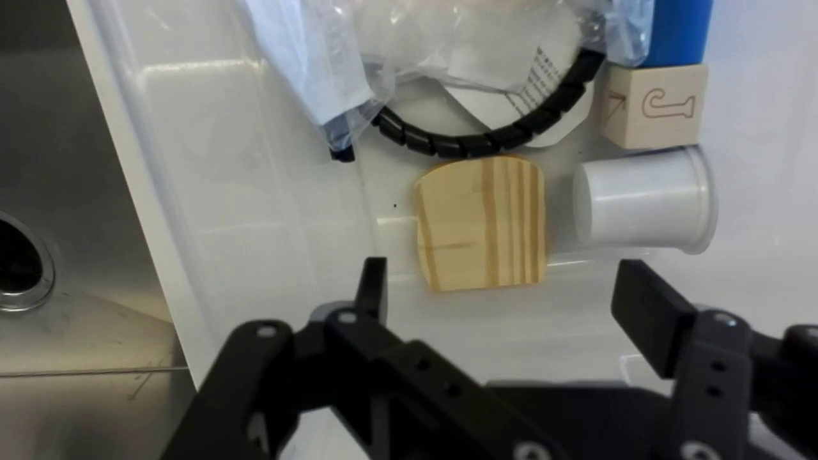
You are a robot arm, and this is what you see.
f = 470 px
[request] Is the light-tan wooden block near (x=478, y=195) under 2.8 centimetres across?
[1] Yes [2] No
[reply] [2]
[request] Which way must the light-tan wooden block near (x=478, y=195) move to reach the white cup, left or right?
[1] right [2] left
[reply] [1]
